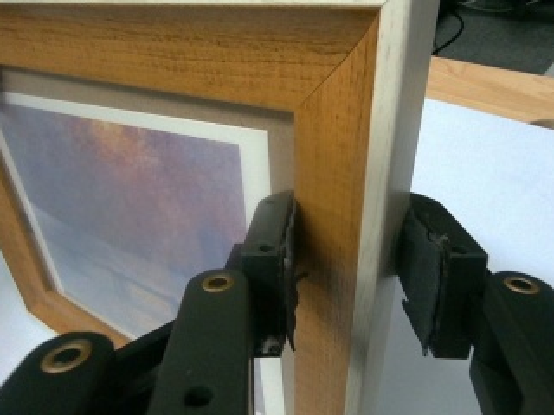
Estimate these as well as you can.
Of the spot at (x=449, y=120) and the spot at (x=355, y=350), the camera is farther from the spot at (x=449, y=120).
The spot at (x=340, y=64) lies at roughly 0.074 m from the camera.
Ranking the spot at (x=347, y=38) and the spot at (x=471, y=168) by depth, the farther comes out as the spot at (x=471, y=168).
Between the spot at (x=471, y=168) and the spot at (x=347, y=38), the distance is 0.235 m.
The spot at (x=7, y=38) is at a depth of 0.171 m.
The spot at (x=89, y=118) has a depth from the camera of 0.169 m.
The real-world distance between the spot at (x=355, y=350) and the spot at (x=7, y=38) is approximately 0.190 m.
